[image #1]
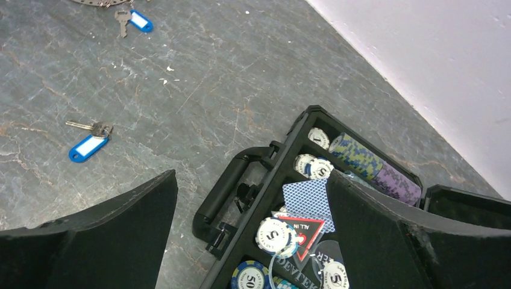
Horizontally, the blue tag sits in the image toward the left.
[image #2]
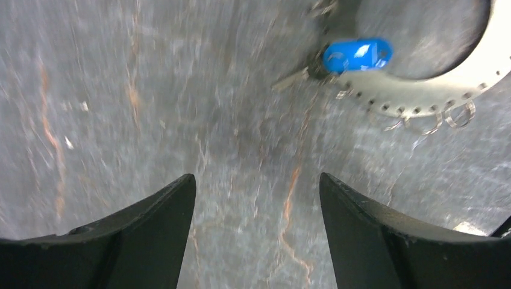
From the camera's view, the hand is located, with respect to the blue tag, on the left.
